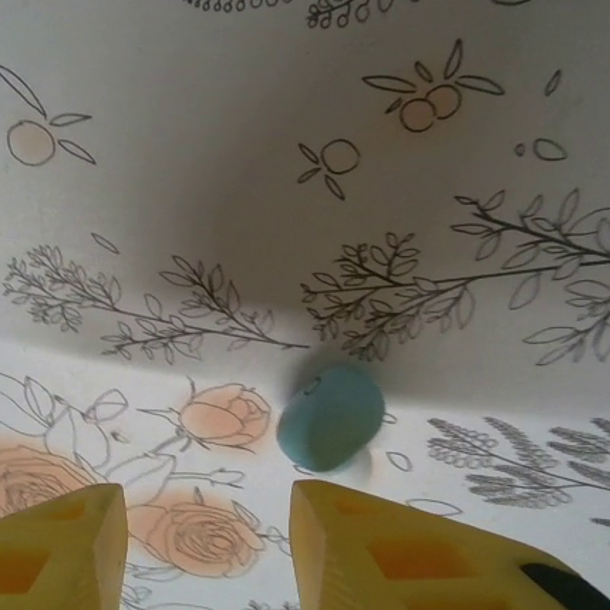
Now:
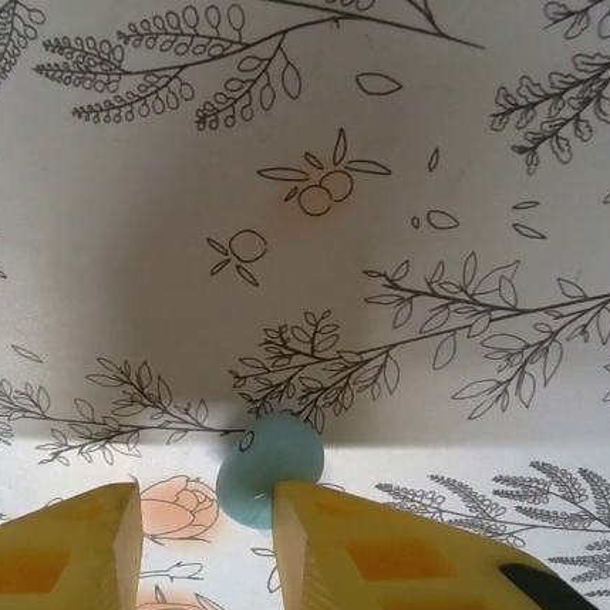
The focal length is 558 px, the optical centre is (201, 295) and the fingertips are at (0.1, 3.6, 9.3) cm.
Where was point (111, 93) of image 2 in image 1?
out of view
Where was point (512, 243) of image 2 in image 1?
out of view
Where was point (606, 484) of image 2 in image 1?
out of view
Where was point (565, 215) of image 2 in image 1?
out of view
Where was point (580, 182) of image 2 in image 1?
out of view
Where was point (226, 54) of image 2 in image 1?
out of view
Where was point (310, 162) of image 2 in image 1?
[420, 73]
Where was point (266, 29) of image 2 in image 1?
out of view
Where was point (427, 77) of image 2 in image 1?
out of view
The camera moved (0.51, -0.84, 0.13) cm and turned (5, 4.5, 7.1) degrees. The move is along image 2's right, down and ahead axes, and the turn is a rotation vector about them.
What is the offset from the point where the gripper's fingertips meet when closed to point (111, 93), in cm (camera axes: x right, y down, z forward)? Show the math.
In image 1: out of view, so can't triangulate
Depth by eye ~ 8.2 cm
Right of the camera = (x - centre x) * depth / focal length = (111 - 201) * 8.2 / 558 = -1.3 cm
Down from the camera = (y - centre y) * depth / focal length = (93 - 295) * 8.2 / 558 = -3.0 cm
From the fingertips = (right, down, depth) - fingertips = (-1.3, -3.0, 8.2) - (0.1, 3.6, 9.3) = (-1.4, -6.6, -1.1) cm
Would closing now pinch that exact spot? no
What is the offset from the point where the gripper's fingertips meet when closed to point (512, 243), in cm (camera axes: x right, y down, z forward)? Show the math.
In image 1: out of view, so can't triangulate
Depth by eye ~ 8.8 cm
Right of the camera = (x - centre x) * depth / focal length = (512 - 201) * 8.8 / 558 = 4.9 cm
Down from the camera = (y - centre y) * depth / focal length = (243 - 295) * 8.8 / 558 = -0.8 cm
From the fingertips = (right, down, depth) - fingertips = (4.9, -0.8, 8.8) - (0.1, 3.6, 9.3) = (4.8, -4.4, -0.5) cm
Would closing now pinch that exact spot? no
